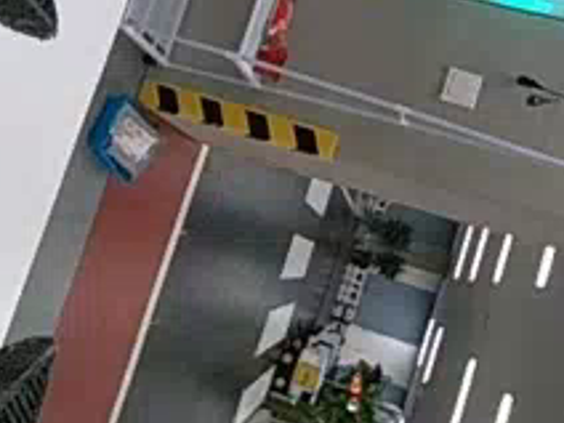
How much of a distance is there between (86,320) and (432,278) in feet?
32.94

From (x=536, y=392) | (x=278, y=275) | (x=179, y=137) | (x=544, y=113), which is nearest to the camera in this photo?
(x=544, y=113)

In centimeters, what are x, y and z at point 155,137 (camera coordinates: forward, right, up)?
(213.8, -46.9, 27.9)

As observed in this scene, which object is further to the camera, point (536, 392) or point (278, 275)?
point (278, 275)

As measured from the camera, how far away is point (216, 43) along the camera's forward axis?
2.19 meters

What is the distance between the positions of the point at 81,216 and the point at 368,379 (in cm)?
887.1

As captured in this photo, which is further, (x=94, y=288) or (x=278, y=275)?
(x=278, y=275)

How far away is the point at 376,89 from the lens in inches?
81.68

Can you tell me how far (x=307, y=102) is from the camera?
82.44 inches

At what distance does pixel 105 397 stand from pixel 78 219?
1190 mm

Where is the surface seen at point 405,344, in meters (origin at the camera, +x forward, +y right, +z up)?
(11.618, 2.472, -2.650)

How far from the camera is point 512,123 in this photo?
198.1 cm

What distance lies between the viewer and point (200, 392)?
4764 mm

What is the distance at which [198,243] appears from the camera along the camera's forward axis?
140.36 inches

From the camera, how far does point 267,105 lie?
2.12m

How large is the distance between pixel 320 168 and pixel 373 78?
0.47 m

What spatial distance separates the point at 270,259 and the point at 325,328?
604.5 centimetres

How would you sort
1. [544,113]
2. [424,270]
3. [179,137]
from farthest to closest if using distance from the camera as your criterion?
[424,270], [179,137], [544,113]

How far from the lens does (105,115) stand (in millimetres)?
2003

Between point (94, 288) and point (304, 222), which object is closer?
point (94, 288)

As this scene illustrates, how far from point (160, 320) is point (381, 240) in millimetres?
8982

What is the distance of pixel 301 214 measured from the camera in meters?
6.95

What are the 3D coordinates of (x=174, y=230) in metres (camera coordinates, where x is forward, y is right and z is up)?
(3.088, -0.573, -0.096)
